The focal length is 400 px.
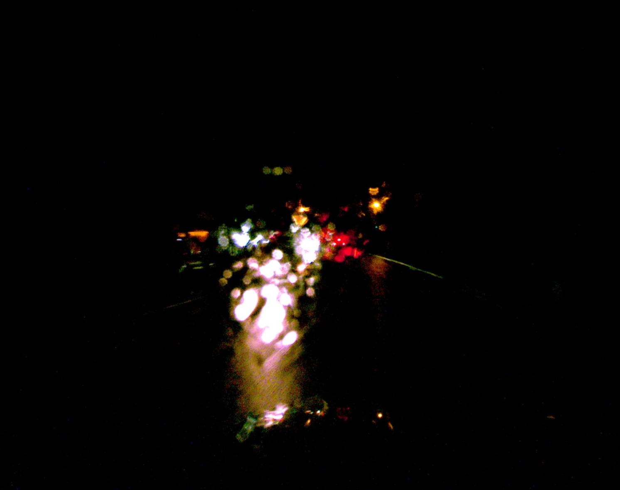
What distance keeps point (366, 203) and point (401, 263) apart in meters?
42.5

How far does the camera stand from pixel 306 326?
7.78 m

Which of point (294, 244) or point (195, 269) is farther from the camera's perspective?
point (195, 269)

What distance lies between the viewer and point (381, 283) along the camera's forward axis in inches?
613

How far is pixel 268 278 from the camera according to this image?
669 inches

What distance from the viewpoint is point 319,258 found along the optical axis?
17.1m

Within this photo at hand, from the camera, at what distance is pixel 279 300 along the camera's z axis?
16873 millimetres

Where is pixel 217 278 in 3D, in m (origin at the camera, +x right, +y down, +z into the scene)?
(-5.96, 2.20, 28.59)

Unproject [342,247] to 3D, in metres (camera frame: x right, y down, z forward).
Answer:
(5.68, 0.48, 71.46)

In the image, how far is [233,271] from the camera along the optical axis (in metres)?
28.3

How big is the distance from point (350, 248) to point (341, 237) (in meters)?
2.56

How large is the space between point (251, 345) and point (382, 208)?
65.4 metres

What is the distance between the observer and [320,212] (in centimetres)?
5713

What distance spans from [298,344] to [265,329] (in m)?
1.36

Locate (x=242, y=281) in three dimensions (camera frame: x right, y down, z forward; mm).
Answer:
(-2801, 1535, 18310)

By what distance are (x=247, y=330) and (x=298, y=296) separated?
364 inches

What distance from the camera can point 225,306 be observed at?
1119cm

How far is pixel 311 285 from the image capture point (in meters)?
16.9

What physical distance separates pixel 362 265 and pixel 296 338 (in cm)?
6488
